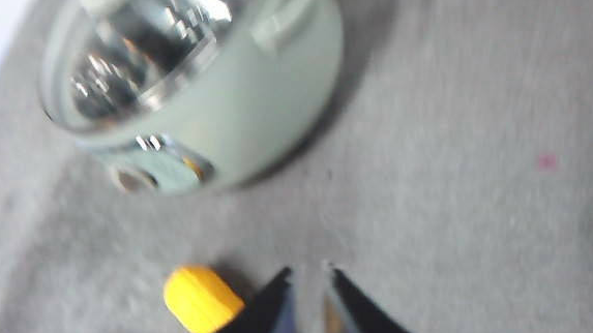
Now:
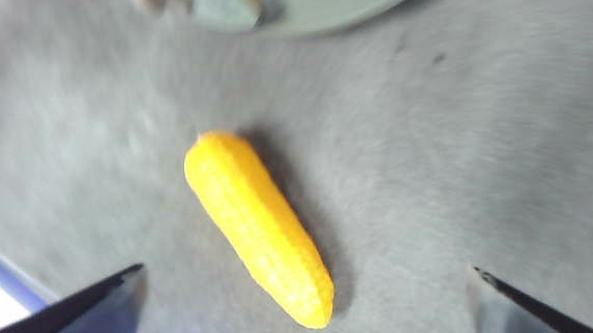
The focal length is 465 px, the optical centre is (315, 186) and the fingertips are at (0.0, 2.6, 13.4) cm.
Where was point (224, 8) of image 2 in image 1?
[175, 178]
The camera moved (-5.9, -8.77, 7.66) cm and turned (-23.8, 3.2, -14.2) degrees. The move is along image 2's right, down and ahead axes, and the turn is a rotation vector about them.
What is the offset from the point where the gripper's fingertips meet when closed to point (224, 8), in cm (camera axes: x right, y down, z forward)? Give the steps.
In image 1: (175, 178)
Lens distortion: small
Without the rotation = (175, 178) rotated by (23.8, -3.2, 14.2) degrees = (161, -74)
Shift in y = -74 - 8 = -82 px
Pixels from centre = -74 - 186 = -260 px
Depth = (focal length * move down - pixels from centre * move ahead) / shift = (465 * (-8.77) - (-260) * 7.66) / (-82) = (-4078.05 - (-1991.6)) / (-82) = -2086.45 / (-82) = 25.4 cm
Right of the camera = (x - centre x) * depth / focal length = (224 - 315) * 25.4 / 465 = -5.0 cm
Down from the camera = (y - centre y) * depth / focal length = (8 - 186) * 25.4 / 465 = -9.7 cm
From the fingertips = (right, down, depth) - fingertips = (-5.0, -9.7, 25.4) - (0.0, 2.6, 13.4) = (-5.0, -12.3, 12.0) cm
Between the fingers? no
